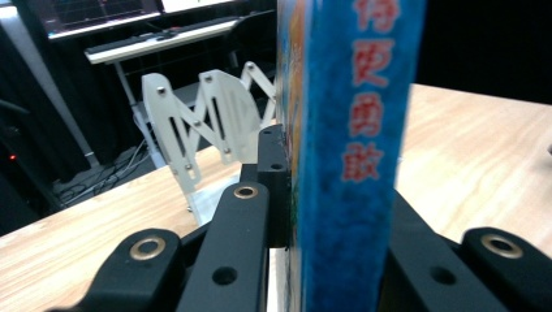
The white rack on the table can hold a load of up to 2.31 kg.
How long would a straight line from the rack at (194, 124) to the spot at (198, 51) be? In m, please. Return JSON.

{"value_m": 1.59}

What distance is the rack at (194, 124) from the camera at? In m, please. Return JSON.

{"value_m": 0.36}

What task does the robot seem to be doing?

Gripping or placing a book

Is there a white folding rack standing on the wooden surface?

Yes, a white folding rack is standing on it.

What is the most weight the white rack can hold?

The white rack can hold up to 2.31 kg.

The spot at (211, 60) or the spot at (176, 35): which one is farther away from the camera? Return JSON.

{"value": "spot at (211, 60)"}

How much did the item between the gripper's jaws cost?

The photo can't tell me what it cost.

